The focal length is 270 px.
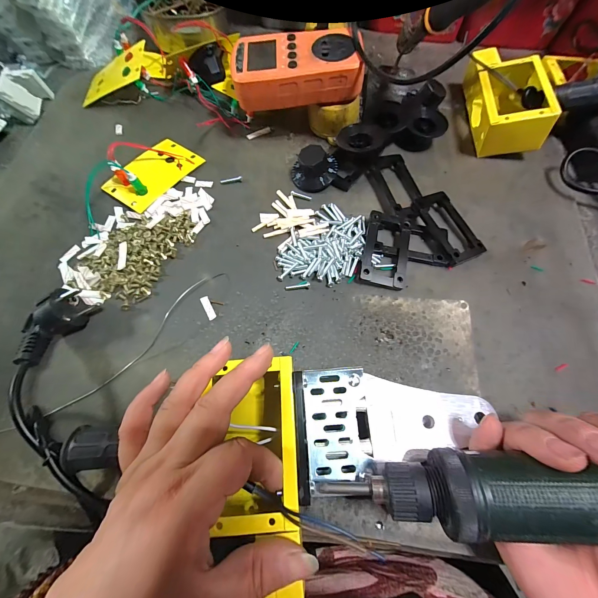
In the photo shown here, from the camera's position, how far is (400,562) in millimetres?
184

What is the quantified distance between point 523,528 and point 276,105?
1.199 feet

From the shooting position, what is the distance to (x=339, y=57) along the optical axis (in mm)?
260

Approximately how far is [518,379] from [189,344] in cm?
27.7

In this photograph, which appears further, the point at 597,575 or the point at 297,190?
the point at 297,190

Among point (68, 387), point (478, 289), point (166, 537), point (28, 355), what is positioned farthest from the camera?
point (478, 289)

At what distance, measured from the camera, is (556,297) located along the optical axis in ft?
0.838

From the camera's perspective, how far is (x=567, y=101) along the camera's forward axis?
0.288m

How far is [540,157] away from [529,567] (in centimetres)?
39.4

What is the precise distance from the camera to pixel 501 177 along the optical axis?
314 mm

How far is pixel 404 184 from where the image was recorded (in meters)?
0.297

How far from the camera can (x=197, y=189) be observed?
0.292 m

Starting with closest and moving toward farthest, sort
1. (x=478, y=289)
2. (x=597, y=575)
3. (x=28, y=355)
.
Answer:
(x=597, y=575) < (x=28, y=355) < (x=478, y=289)

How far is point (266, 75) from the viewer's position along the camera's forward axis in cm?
26.1

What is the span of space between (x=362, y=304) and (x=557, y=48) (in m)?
0.499

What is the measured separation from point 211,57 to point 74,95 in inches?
7.31

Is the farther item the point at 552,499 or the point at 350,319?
the point at 350,319

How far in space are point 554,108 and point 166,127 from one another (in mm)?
418

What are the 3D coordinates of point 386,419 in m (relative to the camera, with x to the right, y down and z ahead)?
(0.060, 0.083, 0.188)

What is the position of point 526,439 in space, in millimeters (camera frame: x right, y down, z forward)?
(125, 77, 150)

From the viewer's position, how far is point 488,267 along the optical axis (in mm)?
263

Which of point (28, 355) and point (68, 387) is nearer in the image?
point (28, 355)

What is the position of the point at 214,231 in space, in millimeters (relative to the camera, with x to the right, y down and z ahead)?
(-85, -68, 275)
